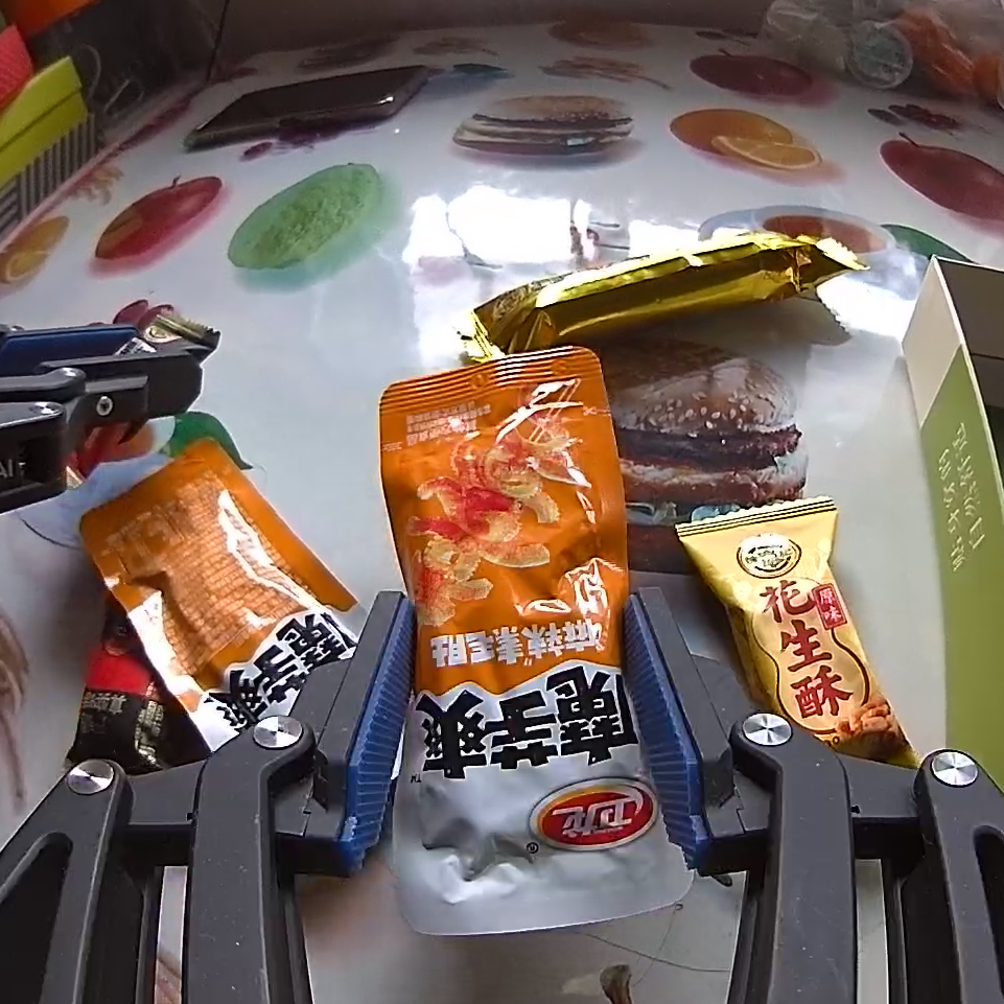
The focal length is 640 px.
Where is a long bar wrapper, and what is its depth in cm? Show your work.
Location: (733, 270)
Edges: (653, 255), (668, 319)
Apparent span = √((668 - 653)² + (319 - 255)²) = 66 px
Physical span ≈ 2.0 cm
Distance = focal length × physical span / apparent span = 640 × 2.0 / 66 = 19.4 cm
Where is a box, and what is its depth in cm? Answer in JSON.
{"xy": [995, 346], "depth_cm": 16.8}
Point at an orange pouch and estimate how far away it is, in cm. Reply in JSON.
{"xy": [524, 802], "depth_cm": 9.7}
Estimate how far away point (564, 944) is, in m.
0.101
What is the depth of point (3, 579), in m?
0.173
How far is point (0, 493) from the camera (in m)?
0.095
